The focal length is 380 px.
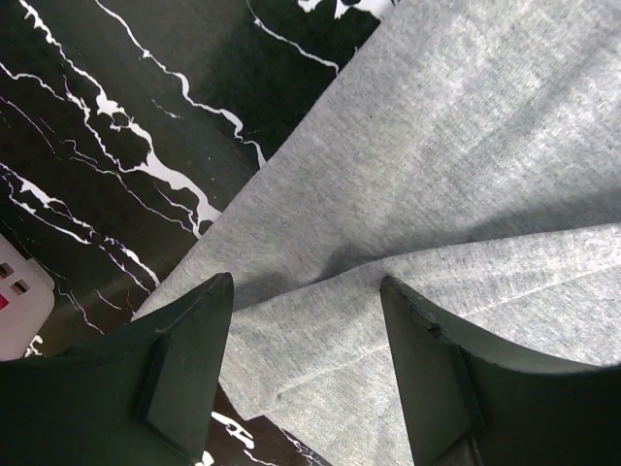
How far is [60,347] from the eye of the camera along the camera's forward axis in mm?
235

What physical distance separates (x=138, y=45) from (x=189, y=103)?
0.087ft

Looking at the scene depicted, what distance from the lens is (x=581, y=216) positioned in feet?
0.42

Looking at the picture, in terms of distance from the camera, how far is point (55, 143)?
6.45 inches

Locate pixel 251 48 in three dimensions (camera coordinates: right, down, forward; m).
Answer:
(-0.021, -0.065, 0.129)

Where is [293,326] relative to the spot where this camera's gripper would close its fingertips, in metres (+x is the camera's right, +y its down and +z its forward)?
(-0.006, 0.020, 0.016)

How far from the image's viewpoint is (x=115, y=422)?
6.2 cm

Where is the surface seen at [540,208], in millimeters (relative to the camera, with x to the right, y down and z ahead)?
(80, -10, 131)

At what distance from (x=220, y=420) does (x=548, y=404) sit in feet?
0.74

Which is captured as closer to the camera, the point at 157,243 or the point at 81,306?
the point at 157,243

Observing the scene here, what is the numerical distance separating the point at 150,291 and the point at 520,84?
18.3cm

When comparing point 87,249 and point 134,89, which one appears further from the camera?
point 87,249

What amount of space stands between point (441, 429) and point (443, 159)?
85mm

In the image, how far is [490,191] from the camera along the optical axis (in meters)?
0.13

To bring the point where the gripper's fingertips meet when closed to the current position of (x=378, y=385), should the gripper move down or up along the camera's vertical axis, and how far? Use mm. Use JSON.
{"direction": "down", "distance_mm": 55}

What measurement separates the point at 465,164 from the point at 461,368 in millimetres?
77

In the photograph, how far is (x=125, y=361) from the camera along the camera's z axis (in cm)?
6.5

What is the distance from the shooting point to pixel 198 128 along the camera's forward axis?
0.482 ft

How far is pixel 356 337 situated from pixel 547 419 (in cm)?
11.3

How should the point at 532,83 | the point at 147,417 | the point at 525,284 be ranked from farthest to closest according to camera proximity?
the point at 525,284
the point at 532,83
the point at 147,417

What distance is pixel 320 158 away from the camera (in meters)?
0.14

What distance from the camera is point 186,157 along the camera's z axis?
15.4 cm

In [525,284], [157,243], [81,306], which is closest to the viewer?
[525,284]

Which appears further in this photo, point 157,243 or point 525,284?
point 157,243

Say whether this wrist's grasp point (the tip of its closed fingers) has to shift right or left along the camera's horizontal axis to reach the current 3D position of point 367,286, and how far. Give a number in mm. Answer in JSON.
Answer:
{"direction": "right", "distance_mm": 24}

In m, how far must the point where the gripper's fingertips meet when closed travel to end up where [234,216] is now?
0.04

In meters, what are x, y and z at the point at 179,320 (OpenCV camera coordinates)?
(-0.033, 0.021, 0.094)
